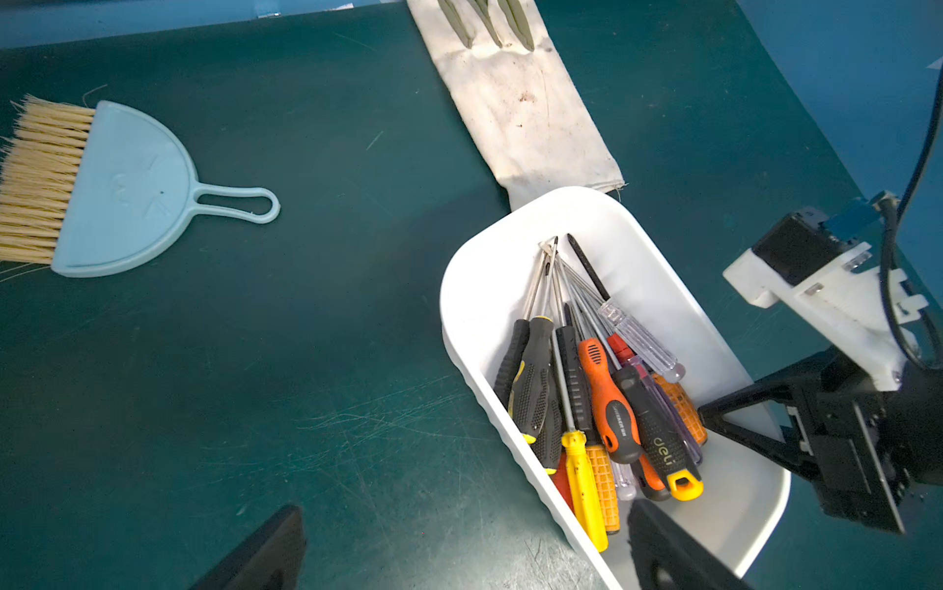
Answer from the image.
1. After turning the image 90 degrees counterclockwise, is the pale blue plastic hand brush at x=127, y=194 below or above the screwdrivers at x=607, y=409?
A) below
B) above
A
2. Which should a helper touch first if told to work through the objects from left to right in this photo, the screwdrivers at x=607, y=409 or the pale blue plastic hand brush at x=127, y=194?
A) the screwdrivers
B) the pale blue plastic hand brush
B
